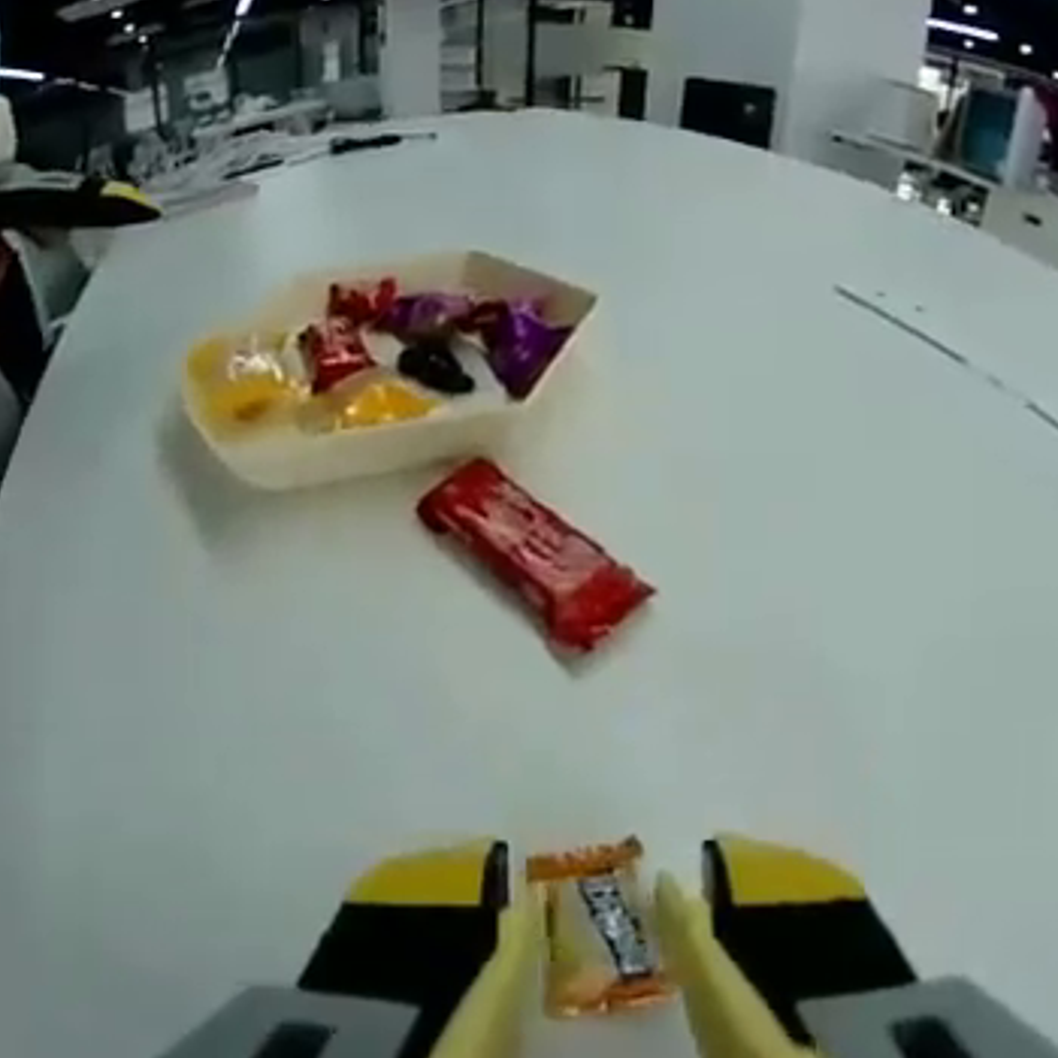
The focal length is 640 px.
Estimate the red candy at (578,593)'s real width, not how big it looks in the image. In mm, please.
28
